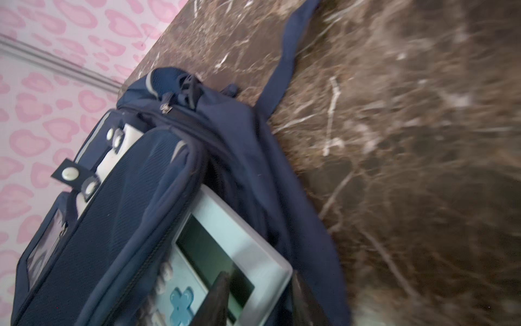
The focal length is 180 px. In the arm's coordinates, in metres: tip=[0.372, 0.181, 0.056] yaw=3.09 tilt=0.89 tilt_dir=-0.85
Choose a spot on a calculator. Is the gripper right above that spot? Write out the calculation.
Calculator: at (225, 254)
Spot straight below the gripper: (259, 267)
Error right in the image ≈ -0.017 m
Error up in the image ≈ 0.004 m
Image right, in the arm's axes = (cos(yaw), sin(yaw)) = (cos(3.09), sin(3.09)) = (-0.999, 0.052)
Image up, in the arm's axes = (-sin(yaw), cos(yaw)) = (-0.052, -0.999)
Move = error right · image right + error up · image up = -0.017 · (-0.999, 0.052) + 0.004 · (-0.052, -0.999) = (0.017, -0.005) m
Target = tip + move = (0.372, 0.181) + (0.017, -0.005) = (0.389, 0.176) m
Distance to move = √(0.017² + (-0.005)²) = 0.018 m
Lined up (within 0.02 m)? 0.018 < 0.02, so yes
